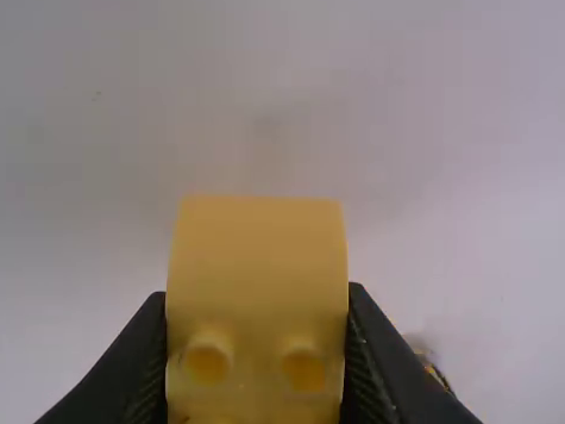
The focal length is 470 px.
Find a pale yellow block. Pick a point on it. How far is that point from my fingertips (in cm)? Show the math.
Where the fingertips would meet: at (246, 317), depth: about 9.5 cm
Pale yellow block: at (256, 299), depth: about 7.9 cm
Forward = object depth - fingertip depth = 7.9 - 9.5 = -1.6 cm
Right of the fingertips: about 0.2 cm
Down from the fingertips: about -0.9 cm
Straight-line distance = sqrt(forward^2 + right^2 + down^2) = sqrt((-1.6)^2 + 0.2^2 + (-0.9)^2) = 1.8 cm
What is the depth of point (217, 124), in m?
0.113
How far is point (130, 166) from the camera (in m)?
0.113
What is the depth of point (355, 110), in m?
0.120
